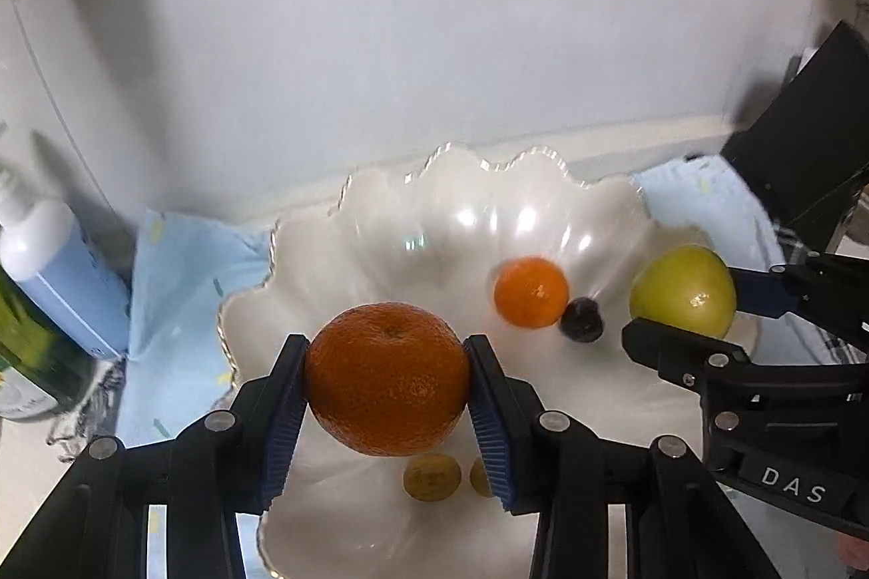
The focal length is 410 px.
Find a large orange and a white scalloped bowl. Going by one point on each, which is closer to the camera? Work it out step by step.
Large orange: at (385, 369), depth ≈ 9.6 cm
White scalloped bowl: at (441, 573), depth ≈ 13.6 cm
Comparison: 9.6 < 13.6
Closer: large orange
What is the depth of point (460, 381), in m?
0.101
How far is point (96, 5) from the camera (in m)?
0.151
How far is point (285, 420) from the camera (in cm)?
8.5
